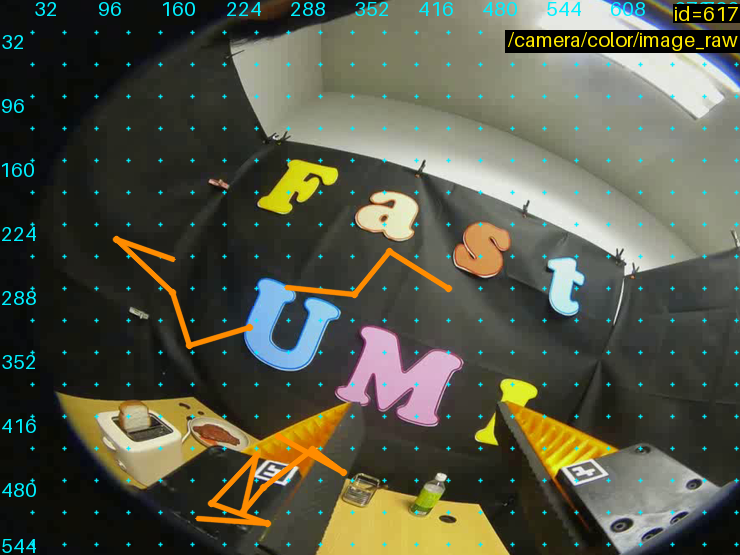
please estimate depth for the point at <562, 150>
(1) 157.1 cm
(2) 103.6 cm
(1)
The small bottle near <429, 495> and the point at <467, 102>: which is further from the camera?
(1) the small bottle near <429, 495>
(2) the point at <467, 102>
(2)
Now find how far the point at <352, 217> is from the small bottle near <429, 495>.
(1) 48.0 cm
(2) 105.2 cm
(2)
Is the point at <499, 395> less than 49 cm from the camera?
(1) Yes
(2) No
(2)
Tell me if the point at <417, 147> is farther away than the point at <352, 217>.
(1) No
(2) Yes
(2)
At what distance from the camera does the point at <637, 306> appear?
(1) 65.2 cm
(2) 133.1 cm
(1)
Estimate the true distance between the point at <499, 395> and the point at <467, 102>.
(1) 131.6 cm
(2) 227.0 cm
(2)
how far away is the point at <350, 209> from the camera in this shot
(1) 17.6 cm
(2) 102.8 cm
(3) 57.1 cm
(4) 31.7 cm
(2)
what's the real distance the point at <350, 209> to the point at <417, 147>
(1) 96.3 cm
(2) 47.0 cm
(1)
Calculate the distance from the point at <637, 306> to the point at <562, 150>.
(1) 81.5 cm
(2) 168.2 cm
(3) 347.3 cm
(2)
